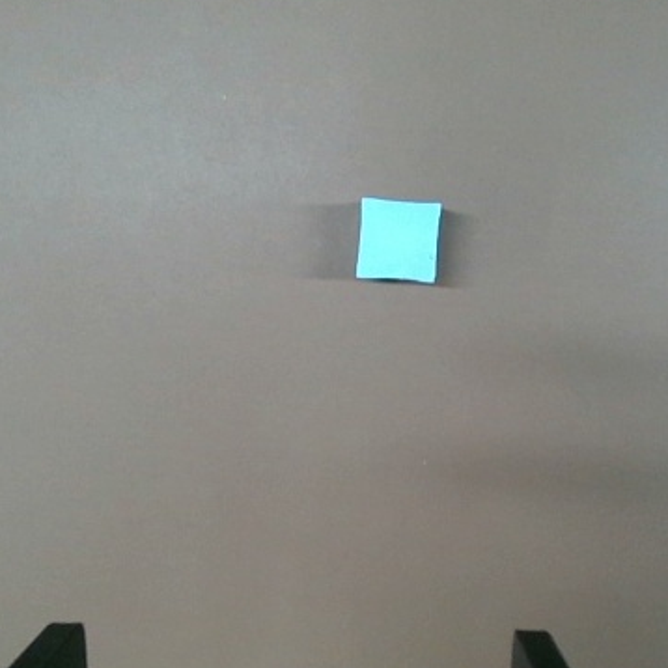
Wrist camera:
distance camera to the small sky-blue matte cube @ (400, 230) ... 53.8 cm
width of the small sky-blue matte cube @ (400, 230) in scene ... 5.7 cm
